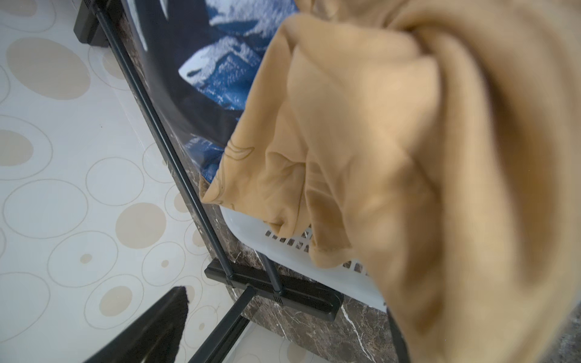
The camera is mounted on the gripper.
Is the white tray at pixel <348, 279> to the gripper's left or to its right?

right

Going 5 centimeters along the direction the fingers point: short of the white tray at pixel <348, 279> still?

yes

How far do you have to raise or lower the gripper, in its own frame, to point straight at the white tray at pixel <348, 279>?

6.7 centimeters down

